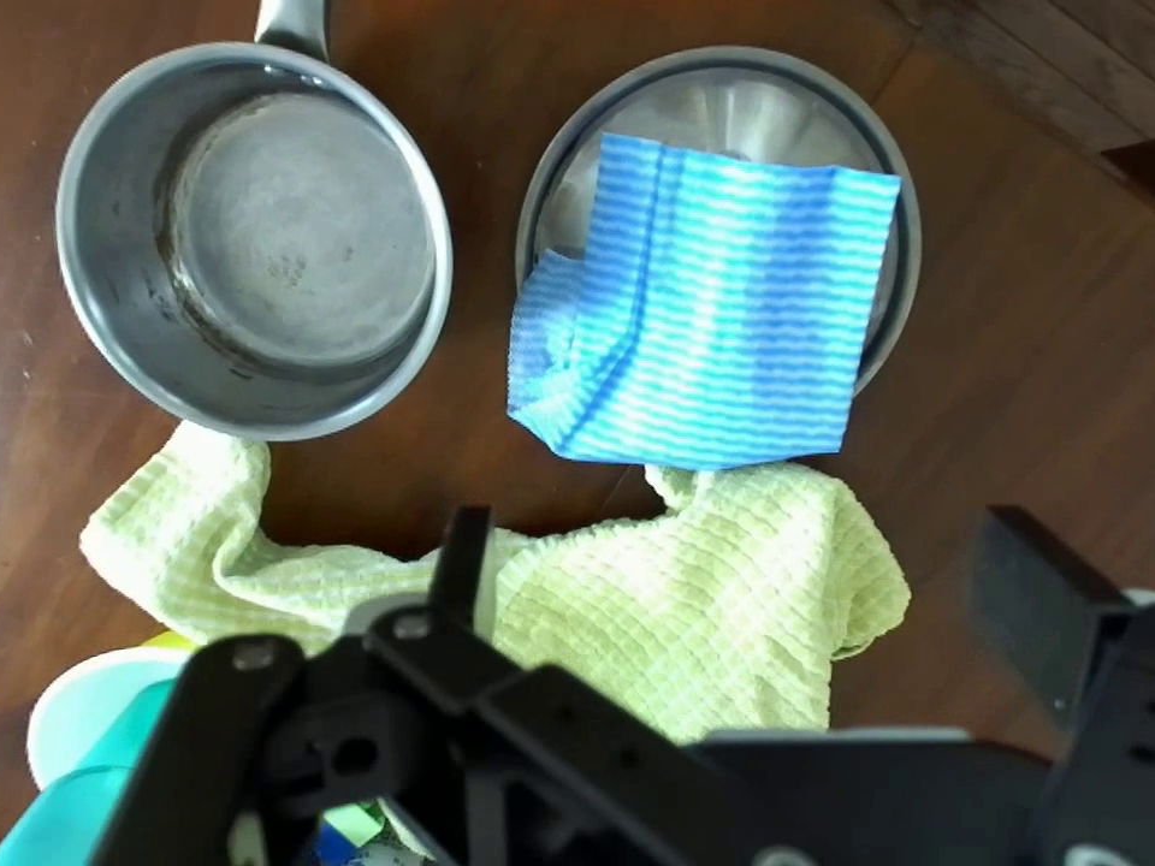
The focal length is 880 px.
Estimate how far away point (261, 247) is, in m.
0.42
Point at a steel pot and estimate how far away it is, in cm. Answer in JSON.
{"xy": [297, 227], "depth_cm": 41.8}
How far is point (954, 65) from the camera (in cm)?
40.0
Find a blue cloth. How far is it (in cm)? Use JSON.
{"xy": [738, 312], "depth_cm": 37.5}
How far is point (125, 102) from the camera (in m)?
0.33
